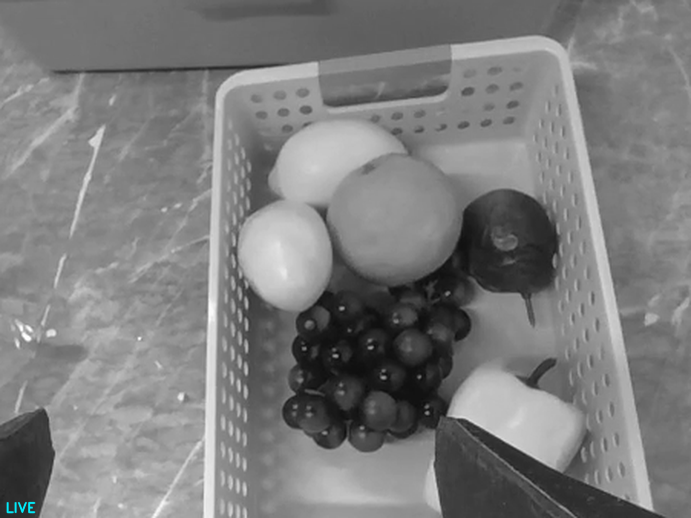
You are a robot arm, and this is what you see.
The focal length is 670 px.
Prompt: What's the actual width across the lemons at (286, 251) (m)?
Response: about 0.05 meters

